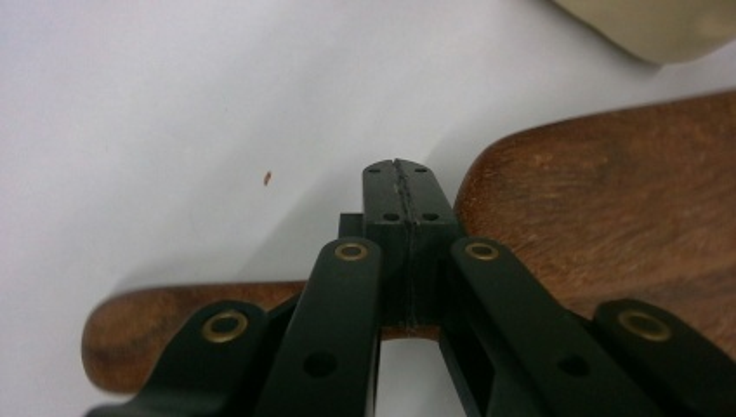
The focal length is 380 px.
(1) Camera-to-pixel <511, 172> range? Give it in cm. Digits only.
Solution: 11.3
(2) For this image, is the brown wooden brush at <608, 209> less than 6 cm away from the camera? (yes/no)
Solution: No.
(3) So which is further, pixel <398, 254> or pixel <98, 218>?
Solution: pixel <98, 218>
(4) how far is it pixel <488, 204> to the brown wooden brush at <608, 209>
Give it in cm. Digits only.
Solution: 3.4
